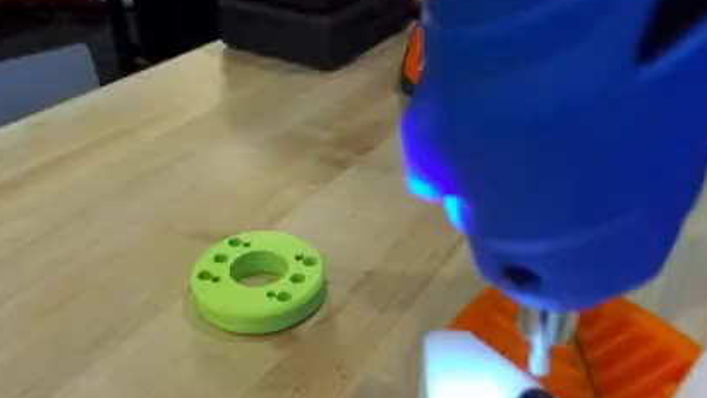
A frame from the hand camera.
[INFO] the lime-green disc_width: 3 inches
